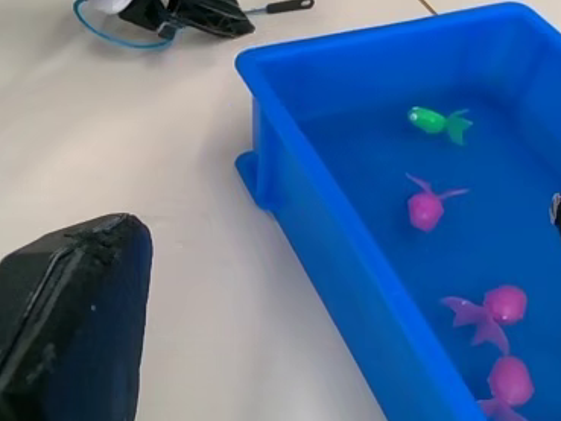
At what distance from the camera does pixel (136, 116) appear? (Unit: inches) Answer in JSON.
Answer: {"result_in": 15.4}
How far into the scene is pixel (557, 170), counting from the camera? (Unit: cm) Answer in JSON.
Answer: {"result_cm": 34.9}
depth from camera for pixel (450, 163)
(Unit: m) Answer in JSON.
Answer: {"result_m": 0.352}
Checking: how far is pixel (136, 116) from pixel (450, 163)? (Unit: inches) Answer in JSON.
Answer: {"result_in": 8.0}
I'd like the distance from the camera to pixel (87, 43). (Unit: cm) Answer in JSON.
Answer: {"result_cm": 44.3}
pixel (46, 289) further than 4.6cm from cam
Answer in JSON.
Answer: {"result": true}
